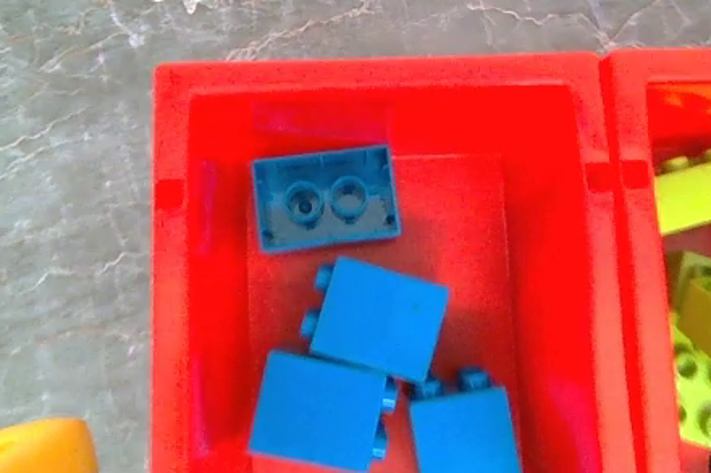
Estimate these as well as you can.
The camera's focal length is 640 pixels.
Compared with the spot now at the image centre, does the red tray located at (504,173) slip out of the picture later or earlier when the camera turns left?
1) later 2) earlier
2
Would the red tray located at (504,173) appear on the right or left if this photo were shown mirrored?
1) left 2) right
1
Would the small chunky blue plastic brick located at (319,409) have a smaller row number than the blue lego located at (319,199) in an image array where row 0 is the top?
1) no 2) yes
1
